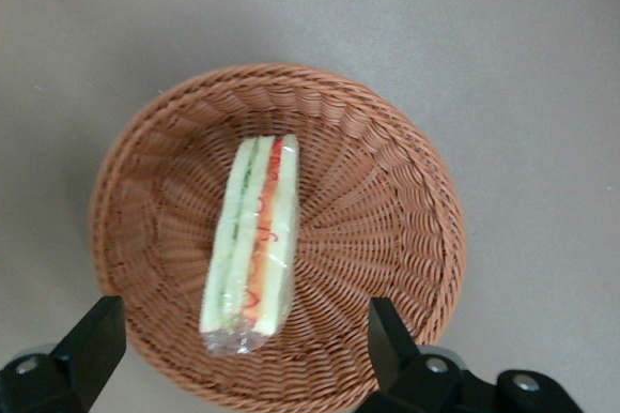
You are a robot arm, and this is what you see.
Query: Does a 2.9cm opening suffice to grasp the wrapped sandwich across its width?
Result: No
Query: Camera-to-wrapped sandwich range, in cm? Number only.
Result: 26.0
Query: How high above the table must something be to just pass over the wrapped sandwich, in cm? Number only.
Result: 13.3
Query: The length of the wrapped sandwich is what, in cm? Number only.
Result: 15.6
